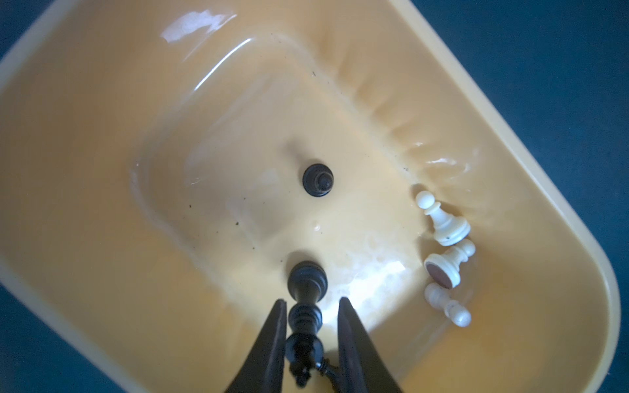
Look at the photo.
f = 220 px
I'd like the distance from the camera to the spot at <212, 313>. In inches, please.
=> approx. 5.1 in
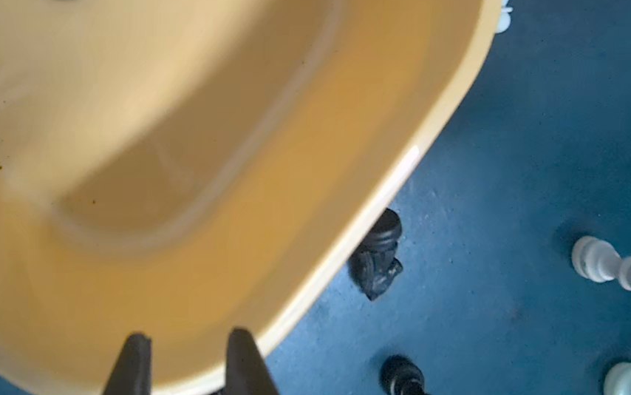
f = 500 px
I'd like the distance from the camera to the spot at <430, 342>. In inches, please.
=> approx. 9.1 in
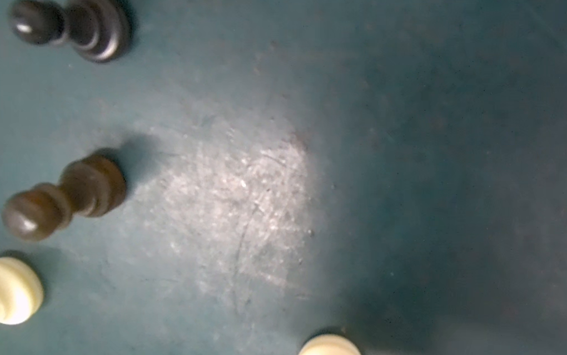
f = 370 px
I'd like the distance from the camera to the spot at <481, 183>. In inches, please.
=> approx. 3.5 in
